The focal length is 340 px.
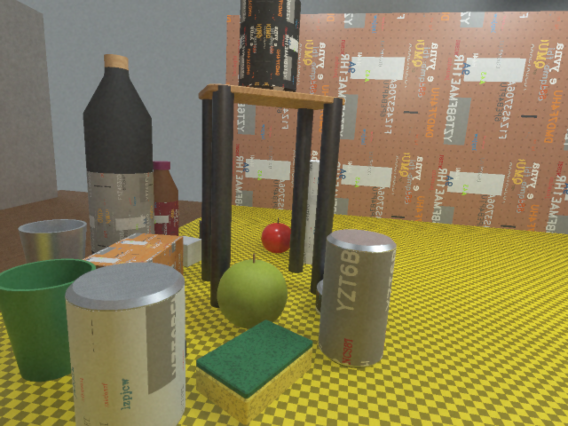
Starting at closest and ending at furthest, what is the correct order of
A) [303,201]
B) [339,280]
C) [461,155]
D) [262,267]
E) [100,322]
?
[100,322] → [339,280] → [262,267] → [303,201] → [461,155]

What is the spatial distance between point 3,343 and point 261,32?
42.5 centimetres

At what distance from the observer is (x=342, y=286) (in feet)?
1.019

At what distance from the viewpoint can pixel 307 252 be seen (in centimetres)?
59.6

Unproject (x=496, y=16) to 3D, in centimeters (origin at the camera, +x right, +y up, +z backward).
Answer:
(55.4, 51.2, -88.5)

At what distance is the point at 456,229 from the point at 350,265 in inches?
29.82

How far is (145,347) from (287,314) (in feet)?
0.758

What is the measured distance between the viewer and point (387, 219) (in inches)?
40.02

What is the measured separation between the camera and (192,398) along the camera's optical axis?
276 millimetres

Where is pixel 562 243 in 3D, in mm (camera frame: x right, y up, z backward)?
(690, -76, -842)

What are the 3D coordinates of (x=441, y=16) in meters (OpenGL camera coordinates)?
(0.421, 0.525, -0.908)

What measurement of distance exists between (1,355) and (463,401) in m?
0.418

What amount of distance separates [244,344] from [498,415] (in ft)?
0.708

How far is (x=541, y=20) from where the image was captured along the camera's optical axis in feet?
2.851

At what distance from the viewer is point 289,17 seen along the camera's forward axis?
40.0 cm

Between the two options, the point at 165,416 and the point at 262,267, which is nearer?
the point at 165,416

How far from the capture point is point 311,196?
0.576 meters

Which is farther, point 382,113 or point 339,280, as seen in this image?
point 382,113

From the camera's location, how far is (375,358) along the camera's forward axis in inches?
12.80

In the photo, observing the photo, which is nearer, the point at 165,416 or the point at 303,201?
the point at 165,416

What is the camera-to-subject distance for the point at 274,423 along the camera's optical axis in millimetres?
255

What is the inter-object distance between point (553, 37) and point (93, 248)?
1153mm

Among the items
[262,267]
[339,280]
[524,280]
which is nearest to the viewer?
[339,280]
